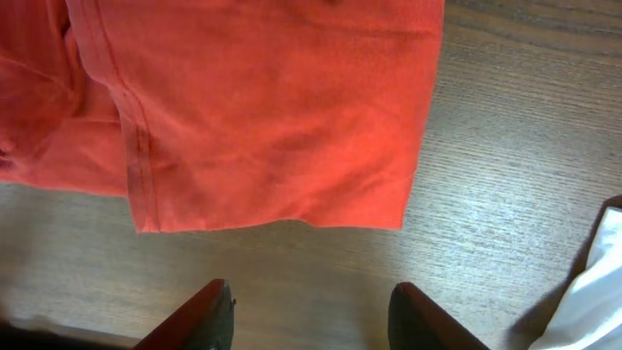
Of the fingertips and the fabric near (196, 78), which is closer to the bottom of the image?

the fingertips

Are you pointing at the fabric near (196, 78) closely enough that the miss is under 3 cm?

no

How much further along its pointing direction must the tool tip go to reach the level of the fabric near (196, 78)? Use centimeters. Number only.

13.1

